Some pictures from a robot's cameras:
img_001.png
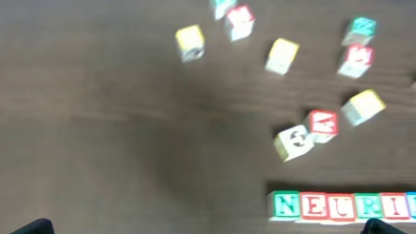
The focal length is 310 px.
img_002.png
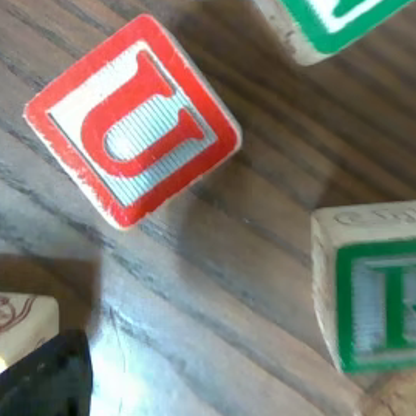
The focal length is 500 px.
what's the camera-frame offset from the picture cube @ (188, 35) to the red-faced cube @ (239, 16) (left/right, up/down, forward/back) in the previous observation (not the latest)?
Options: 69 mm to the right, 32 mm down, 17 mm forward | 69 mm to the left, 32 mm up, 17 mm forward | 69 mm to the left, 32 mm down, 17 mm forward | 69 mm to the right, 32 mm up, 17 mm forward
69 mm to the right, 32 mm up, 17 mm forward
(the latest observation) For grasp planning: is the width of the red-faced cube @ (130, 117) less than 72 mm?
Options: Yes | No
Yes
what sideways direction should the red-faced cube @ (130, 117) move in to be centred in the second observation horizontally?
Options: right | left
right
